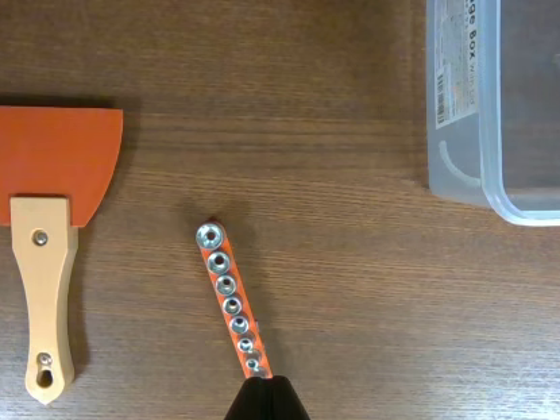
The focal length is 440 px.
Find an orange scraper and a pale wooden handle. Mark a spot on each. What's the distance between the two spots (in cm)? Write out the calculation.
Orange scraper: at (41, 153), depth ≈ 25.9 cm
Pale wooden handle: at (43, 231), depth ≈ 26.1 cm
Gap across the image ≈ 4.6 cm
Depth gap = 26.1 - 25.9 = 0.2 cm
Total distance = √(gap across the image² + depth gap²) = √(4.6² + 0.2²) = 4.6 cm
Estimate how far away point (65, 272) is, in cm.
26.9
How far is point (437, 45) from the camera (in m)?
0.262
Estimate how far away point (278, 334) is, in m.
0.287
